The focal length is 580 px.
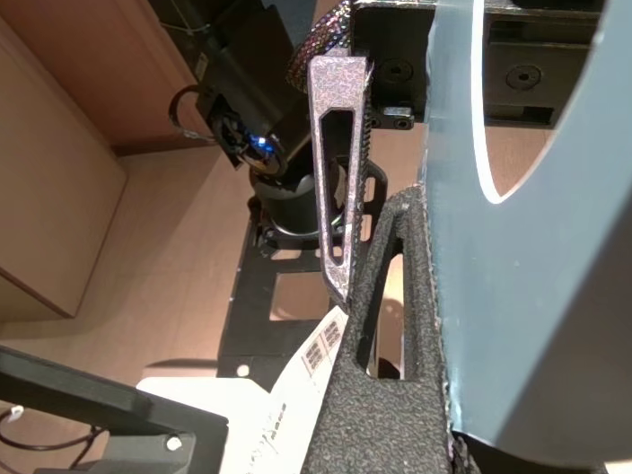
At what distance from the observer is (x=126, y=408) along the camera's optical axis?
24.3cm

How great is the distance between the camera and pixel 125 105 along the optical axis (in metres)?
1.344

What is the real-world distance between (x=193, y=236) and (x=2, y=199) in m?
0.366

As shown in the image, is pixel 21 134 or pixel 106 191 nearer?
pixel 21 134

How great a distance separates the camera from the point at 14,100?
3.888ft

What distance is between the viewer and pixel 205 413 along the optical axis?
0.267 m

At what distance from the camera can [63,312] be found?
128.0 centimetres

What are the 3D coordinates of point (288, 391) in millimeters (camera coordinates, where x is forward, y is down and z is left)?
(314, 84, 14)

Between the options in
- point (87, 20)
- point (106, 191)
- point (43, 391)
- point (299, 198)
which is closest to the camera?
point (43, 391)

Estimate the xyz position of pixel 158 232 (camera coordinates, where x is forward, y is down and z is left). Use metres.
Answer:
(1.349, -0.011, 0.353)

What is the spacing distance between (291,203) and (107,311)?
2.874ft

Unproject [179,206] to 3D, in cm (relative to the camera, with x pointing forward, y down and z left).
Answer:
(136.7, -7.1, 31.1)

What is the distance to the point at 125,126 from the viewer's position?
1.401m

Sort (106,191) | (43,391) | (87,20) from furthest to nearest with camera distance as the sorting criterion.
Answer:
(106,191)
(87,20)
(43,391)

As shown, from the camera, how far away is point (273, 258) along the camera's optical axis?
1.981 ft

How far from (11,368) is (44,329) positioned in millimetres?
1199

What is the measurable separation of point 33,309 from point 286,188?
3.190 ft

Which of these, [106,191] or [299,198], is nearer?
[299,198]

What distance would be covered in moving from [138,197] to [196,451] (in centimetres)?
125.3

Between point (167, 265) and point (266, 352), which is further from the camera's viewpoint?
point (167, 265)

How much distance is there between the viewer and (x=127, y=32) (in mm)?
1170

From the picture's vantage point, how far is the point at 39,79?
1241 millimetres

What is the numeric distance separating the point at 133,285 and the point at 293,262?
0.792 metres
